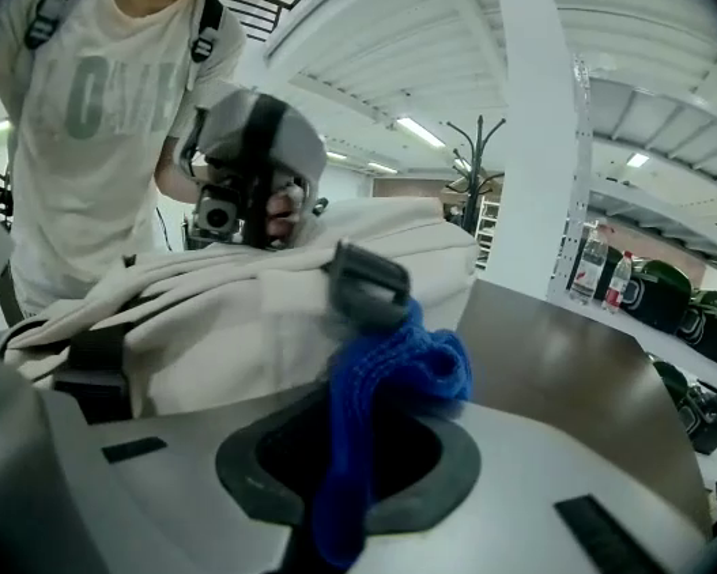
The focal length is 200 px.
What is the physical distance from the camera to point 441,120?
2685mm

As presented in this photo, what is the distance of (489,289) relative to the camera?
1.628ft

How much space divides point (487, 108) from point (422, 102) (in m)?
0.94

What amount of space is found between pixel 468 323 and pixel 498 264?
0.42 metres

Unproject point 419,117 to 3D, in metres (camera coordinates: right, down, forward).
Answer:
(1.041, -2.820, 2.753)

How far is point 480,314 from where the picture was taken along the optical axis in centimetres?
36.2

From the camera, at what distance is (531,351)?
0.25 metres

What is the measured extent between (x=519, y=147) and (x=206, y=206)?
80.3 cm

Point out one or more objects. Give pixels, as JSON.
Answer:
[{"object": "blue cloth", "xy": [392, 373]}, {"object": "grey buckle", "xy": [370, 280]}]

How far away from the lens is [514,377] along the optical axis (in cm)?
20.6

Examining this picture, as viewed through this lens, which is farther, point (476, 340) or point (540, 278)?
point (540, 278)

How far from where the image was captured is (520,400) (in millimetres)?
173

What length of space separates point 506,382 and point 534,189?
61.5 centimetres

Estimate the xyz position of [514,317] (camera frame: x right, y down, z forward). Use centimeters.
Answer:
(31.4, 6.3, 35.5)

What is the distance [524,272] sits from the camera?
1.846ft

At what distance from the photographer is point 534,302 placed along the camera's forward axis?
1.423ft
